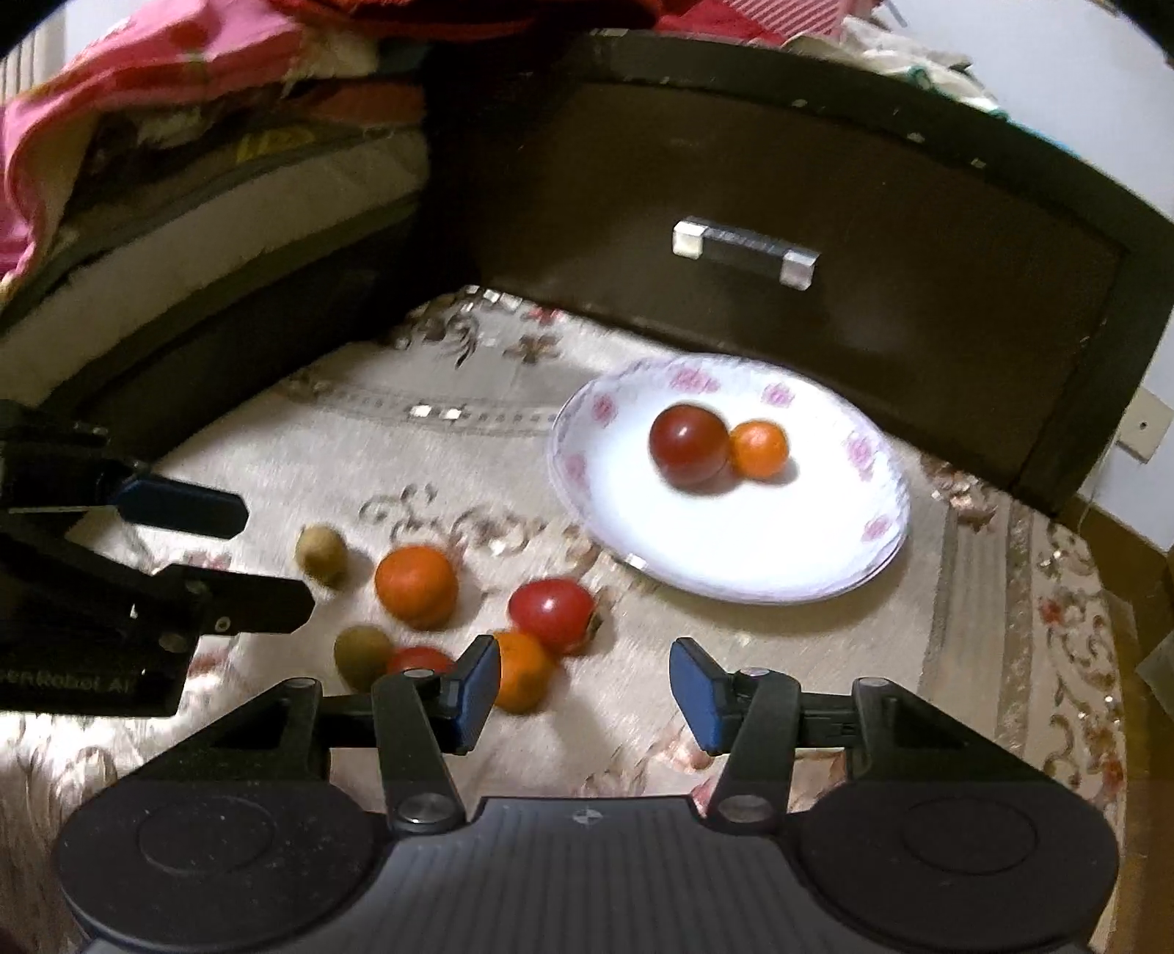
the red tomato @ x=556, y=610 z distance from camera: 20.0 cm
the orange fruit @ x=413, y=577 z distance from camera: 20.4 cm
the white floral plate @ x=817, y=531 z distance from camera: 25.1 cm
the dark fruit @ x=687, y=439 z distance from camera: 25.2 cm
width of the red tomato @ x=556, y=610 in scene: 3.3 cm
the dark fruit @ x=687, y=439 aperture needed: 3.9 cm
